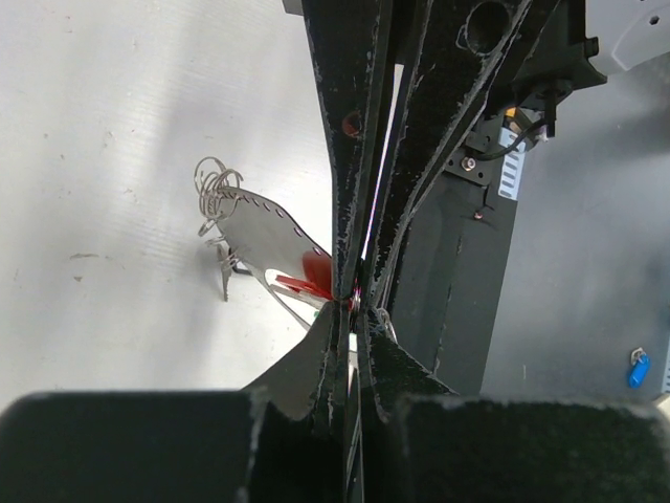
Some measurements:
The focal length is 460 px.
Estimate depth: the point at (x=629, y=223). It's roughly 58.1 centimeters from the lens.
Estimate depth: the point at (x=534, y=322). It's roughly 51.2 centimeters from the lens.
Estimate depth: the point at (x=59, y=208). It's roughly 32.7 centimeters from the lens.
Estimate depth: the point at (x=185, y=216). It's roughly 36.0 centimeters from the lens.
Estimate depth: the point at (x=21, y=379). It's roughly 31.8 centimeters from the lens.
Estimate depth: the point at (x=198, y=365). It's roughly 36.4 centimeters from the lens.
